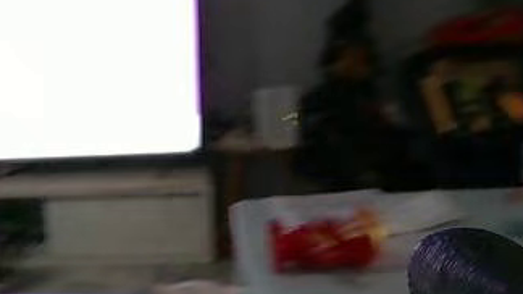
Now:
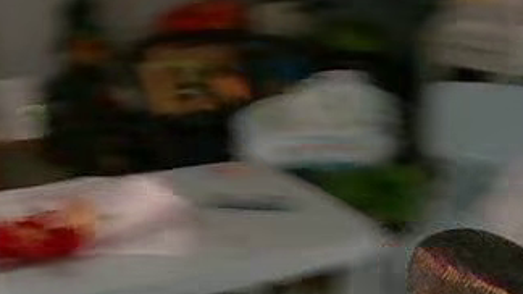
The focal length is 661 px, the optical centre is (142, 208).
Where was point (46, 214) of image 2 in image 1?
[342, 223]
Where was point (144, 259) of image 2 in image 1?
hidden
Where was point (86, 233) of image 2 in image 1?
[377, 247]
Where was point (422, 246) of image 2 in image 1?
on the gripper
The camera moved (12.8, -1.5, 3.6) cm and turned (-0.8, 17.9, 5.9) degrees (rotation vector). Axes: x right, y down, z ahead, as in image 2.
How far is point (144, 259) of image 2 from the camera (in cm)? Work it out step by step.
Same point in image 1: hidden, so can't triangulate
Estimated depth ≈ 105.8 cm
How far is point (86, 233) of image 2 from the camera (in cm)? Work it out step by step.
Same point in image 1: (377, 247)
Lens distortion: small
Without the rotation = (377, 247) rotated by (0.8, -17.9, -5.9) degrees = (164, 223)
Parallax in x = 164 − 86 = 78 px
Pixels from centre = 164 − 142 = 22 px
Depth = (focal length × move right − pixels from centre × move ahead) / parallax = (661 × 12.8 − 22 × 3.6) / 78 = (8460.8 − 79.2) / 78 = 8381.6 / 78 = 107.5 cm
